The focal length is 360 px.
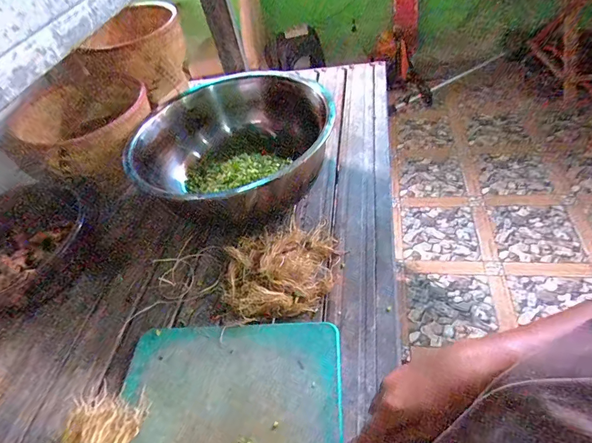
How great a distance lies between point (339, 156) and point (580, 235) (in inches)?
63.63

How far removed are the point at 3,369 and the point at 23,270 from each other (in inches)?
7.24

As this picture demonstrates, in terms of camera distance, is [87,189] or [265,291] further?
[87,189]

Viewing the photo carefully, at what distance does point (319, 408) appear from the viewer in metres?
0.434

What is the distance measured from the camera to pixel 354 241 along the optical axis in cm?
60.5

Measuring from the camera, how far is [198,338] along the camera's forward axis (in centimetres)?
52.5

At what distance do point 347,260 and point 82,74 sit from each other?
2.350ft

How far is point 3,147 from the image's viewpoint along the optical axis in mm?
763

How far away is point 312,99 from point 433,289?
1141mm

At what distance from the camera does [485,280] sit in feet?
5.195

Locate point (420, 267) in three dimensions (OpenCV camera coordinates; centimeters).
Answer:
(57.0, 21.1, 164.2)

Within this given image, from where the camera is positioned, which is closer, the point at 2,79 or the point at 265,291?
the point at 2,79

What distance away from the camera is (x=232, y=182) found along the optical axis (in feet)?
2.191

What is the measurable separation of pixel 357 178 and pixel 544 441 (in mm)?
547

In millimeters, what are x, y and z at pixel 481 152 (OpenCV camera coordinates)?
(1180, -440, 2283)

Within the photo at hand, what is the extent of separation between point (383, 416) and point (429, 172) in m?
1.991

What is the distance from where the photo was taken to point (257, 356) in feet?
1.604

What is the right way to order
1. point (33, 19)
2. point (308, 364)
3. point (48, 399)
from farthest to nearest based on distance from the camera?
1. point (48, 399)
2. point (308, 364)
3. point (33, 19)

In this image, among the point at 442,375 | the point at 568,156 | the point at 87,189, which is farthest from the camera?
the point at 568,156

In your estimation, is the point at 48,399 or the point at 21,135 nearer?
the point at 48,399

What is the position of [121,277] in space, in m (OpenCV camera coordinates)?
(-0.313, 0.101, 0.645)

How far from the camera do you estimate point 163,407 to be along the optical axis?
47.3 centimetres

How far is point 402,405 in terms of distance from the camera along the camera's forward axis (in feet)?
1.103
